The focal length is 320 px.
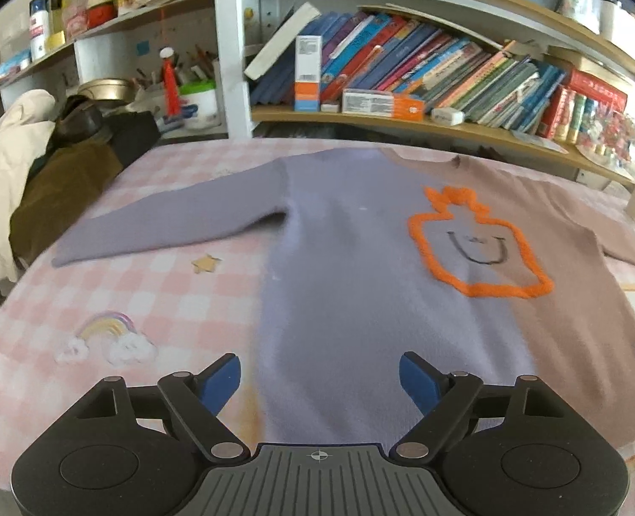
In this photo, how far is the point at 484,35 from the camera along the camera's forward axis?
0.527m

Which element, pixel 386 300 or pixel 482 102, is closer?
pixel 386 300

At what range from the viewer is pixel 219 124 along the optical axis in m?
0.587

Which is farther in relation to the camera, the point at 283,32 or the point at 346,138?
the point at 346,138

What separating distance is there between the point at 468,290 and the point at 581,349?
11.8 centimetres

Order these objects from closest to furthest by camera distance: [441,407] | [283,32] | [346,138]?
1. [441,407]
2. [283,32]
3. [346,138]

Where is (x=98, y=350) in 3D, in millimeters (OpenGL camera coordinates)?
(-174, -69, -199)

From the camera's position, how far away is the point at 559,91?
440 mm

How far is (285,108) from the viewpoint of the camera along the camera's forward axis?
1.760 ft

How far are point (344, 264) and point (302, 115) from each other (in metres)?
0.367

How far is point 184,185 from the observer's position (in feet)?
1.305

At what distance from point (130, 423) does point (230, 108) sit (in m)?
0.540

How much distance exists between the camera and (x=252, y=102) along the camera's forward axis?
1.842 feet

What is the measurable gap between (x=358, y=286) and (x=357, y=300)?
14 millimetres

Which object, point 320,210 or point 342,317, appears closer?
point 342,317

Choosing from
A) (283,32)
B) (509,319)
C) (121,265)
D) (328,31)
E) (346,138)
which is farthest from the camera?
(346,138)

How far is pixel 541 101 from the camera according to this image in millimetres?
471

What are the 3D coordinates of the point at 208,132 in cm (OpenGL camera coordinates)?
(-22.1, 26.0, -58.7)

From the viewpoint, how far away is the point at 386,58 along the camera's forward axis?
19.16 inches

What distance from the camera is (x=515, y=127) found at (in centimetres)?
53.0

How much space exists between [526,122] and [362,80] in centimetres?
35.1

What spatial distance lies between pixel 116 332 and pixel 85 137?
40.0 cm

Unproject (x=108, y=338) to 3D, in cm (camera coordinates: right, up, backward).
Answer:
(-16.8, -6.1, -20.8)
